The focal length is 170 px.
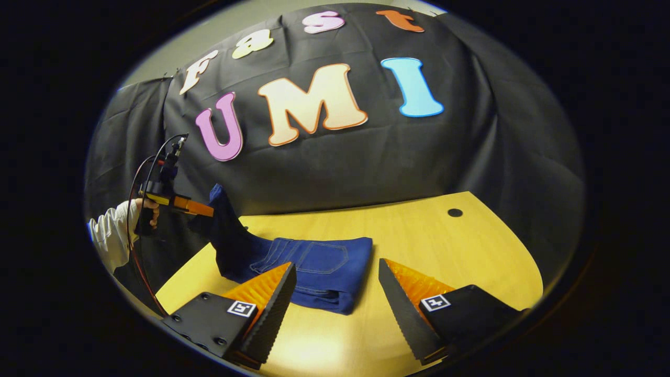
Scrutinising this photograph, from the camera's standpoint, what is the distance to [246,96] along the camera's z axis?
19.25 inches

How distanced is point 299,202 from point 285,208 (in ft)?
0.266

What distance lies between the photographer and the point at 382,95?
1.491 ft

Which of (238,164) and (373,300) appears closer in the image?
(373,300)

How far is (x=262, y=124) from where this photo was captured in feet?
1.716

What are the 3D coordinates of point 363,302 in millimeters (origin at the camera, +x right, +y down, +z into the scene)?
(50, 234, 250)

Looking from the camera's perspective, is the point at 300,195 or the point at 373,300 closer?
the point at 373,300

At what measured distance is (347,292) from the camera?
0.805 ft

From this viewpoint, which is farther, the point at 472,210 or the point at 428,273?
the point at 472,210

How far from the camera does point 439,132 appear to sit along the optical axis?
1.529ft

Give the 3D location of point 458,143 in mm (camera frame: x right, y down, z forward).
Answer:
(448, -205, 473)

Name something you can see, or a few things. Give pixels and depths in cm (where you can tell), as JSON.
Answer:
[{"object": "tabletop", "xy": [444, 251], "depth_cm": 31.6}, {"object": "jeans", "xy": [309, 269], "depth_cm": 33.5}, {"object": "white sleeve", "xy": [109, 238]}]

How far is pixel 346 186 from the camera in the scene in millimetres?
597

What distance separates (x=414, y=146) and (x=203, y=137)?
0.892 m

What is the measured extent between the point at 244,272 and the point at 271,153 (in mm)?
455

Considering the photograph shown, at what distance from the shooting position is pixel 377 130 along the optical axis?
0.496m

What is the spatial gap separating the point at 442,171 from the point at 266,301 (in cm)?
64.8

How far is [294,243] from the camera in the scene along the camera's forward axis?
449mm
